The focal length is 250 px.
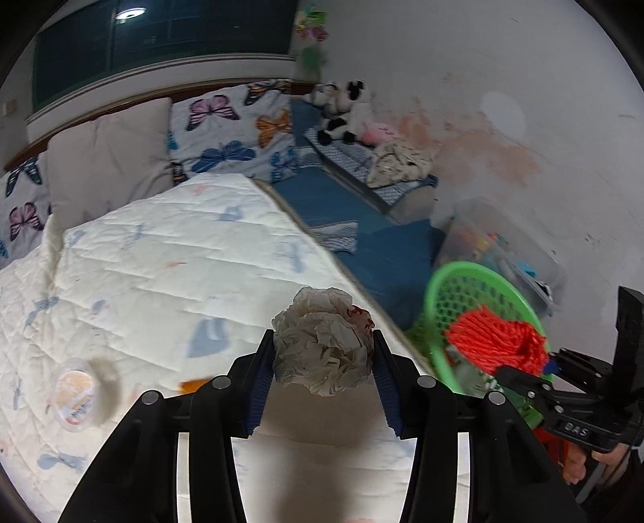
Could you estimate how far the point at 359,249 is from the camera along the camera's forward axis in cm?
79.0

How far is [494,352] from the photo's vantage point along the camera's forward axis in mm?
155

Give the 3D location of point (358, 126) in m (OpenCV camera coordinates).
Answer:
(0.172, -0.671, 0.974)

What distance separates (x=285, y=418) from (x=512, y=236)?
3.043 ft

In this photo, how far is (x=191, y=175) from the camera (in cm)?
81.3

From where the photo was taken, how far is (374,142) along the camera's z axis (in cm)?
95.3

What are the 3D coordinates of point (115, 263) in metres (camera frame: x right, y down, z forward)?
(-0.267, -0.013, 0.240)

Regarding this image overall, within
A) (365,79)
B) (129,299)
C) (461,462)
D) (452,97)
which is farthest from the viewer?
(365,79)

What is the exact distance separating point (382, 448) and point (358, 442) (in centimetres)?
2.2

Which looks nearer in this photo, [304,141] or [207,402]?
[207,402]

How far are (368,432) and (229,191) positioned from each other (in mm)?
388

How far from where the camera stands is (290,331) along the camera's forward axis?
111mm

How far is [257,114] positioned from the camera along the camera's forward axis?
84.2cm

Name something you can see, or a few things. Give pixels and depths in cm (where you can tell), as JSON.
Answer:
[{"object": "crumpled paper wad", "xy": [323, 342], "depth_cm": 10.3}, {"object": "small lidded plastic cup", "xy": [78, 392]}, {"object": "quilted mattress", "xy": [161, 257], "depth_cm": 26.2}]

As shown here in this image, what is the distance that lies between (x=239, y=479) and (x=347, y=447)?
0.294 ft

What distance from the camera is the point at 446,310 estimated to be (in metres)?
0.397

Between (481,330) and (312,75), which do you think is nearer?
(481,330)

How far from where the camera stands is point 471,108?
649 mm
